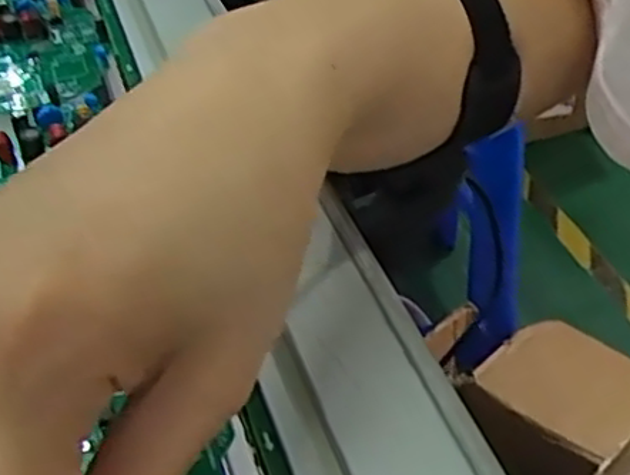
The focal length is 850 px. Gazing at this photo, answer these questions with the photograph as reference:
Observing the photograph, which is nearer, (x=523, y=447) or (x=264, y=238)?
(x=264, y=238)

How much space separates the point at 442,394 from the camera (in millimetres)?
224

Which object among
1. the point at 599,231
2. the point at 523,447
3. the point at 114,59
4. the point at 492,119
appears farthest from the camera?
the point at 599,231

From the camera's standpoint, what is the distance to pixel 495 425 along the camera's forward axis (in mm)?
931

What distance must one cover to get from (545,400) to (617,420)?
0.08 metres

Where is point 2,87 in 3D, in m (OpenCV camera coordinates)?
(-0.131, -0.063, 0.351)

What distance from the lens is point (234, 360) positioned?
174 millimetres

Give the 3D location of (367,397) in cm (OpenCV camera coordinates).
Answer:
(1.4, 4.2, 22.4)

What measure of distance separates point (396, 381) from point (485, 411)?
0.74 metres

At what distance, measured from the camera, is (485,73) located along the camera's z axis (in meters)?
0.29

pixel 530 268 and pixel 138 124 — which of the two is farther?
pixel 530 268

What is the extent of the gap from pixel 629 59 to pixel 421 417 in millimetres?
152

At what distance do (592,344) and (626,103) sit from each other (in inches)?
30.99

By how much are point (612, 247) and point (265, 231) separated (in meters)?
1.23

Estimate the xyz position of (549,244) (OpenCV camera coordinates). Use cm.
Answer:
(35.7, 1.1, 131.2)

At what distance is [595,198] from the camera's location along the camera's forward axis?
50.92 inches

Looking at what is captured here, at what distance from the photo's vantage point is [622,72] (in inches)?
11.72

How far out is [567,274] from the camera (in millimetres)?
1319

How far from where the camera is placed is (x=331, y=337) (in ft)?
0.79

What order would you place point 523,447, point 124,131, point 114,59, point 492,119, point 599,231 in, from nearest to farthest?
point 124,131, point 492,119, point 114,59, point 523,447, point 599,231

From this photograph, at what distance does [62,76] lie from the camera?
0.36 m

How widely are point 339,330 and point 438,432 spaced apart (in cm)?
4.3

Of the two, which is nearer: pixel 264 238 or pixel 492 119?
pixel 264 238
